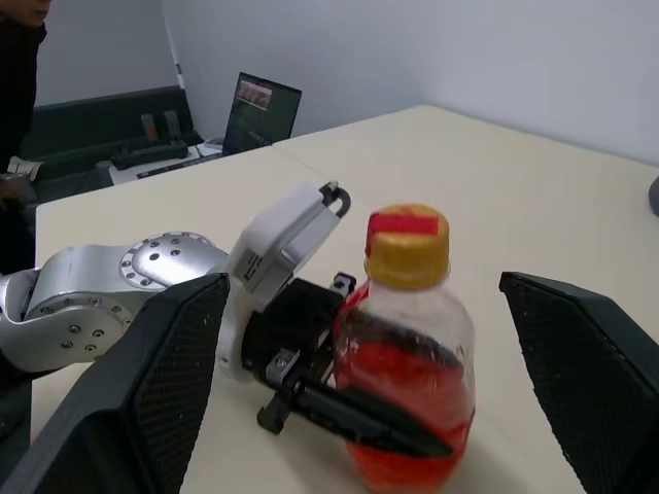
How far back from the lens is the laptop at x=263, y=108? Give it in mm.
1020 mm

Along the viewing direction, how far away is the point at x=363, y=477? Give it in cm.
22.4 cm

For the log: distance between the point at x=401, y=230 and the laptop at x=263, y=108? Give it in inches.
37.9 in

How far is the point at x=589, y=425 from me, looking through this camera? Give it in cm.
6.9 cm

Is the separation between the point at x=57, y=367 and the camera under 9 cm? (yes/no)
no

